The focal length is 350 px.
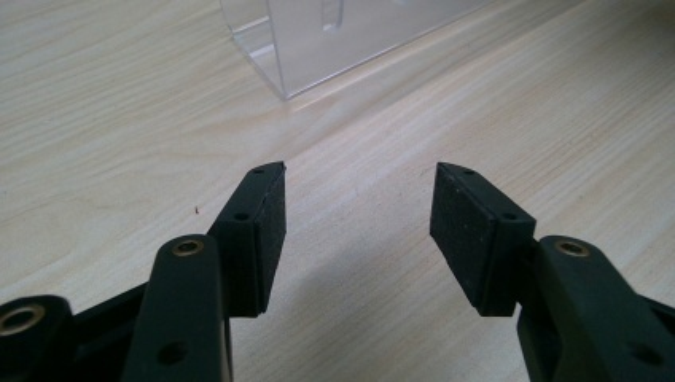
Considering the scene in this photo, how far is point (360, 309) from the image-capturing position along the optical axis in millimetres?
123

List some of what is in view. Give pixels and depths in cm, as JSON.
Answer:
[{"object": "rack", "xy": [279, 48], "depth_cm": 14.5}]

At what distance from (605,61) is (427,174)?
12.9 cm

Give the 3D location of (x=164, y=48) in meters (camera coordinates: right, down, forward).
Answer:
(-0.099, -0.082, 0.196)

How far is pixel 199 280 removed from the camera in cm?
6.1

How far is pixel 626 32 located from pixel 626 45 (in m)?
0.012

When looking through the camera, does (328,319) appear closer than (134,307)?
No

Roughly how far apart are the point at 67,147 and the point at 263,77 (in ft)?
0.324

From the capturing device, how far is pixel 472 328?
0.119 meters

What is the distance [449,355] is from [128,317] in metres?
0.097

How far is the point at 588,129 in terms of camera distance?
0.534 feet

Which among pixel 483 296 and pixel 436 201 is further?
pixel 436 201

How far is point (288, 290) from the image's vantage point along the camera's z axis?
0.126m

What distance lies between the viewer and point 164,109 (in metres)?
0.173

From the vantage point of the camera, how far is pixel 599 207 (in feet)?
0.466

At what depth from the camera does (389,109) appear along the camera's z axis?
0.170m

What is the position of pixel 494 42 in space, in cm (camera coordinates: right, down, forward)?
(8.9, -8.5, 19.5)

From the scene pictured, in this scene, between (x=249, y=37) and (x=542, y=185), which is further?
(x=249, y=37)
